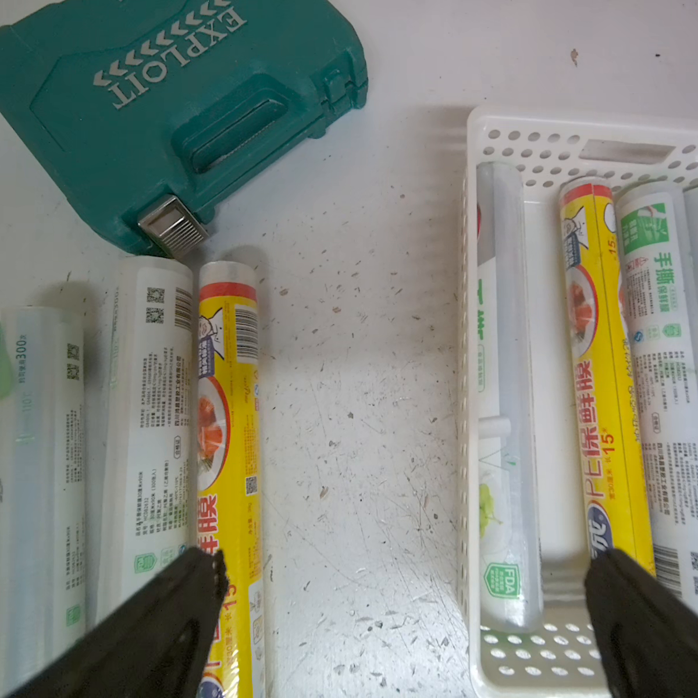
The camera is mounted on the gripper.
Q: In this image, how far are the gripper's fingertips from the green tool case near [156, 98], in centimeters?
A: About 34.5 cm
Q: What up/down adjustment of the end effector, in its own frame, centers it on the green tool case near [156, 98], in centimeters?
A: Up: 11.2 cm
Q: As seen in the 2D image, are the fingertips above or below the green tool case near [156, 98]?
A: Below
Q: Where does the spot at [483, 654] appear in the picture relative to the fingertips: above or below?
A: Below
